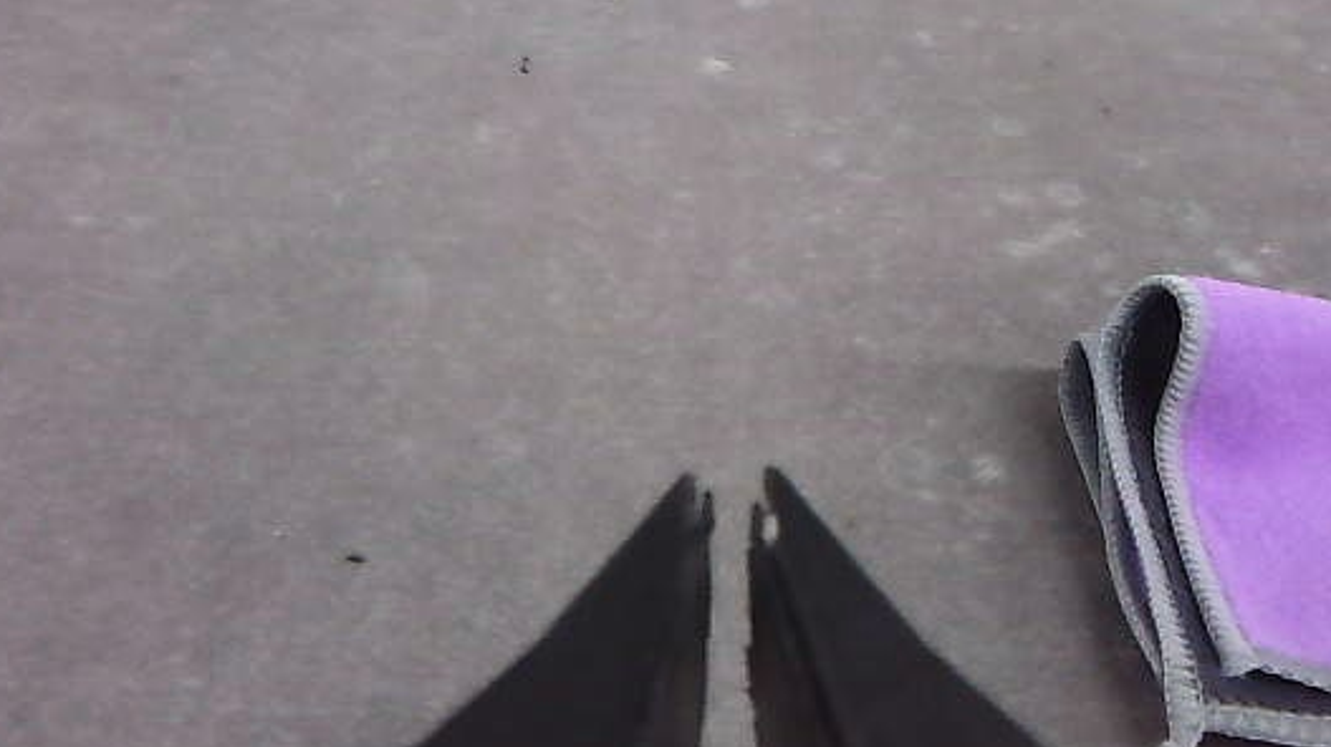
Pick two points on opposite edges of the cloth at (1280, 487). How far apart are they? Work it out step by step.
Physical size: about 10.4 cm
Edge pixels: (1280, 291), (1280, 745)
Apparent size = 745 - 291 = 454 px
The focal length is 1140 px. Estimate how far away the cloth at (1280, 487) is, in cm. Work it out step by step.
Distance from the camera = focal length * physical size / apparent size = 1140 * 10.4 / 454 = 26.1 cm
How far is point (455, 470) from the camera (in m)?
0.278
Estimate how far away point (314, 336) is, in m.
0.315
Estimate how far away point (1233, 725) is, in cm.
22.8
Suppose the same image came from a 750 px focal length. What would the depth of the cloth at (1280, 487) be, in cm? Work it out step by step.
Distance from the camera = focal length * physical size / apparent size = 750 * 10.4 / 454 = 17.2 cm
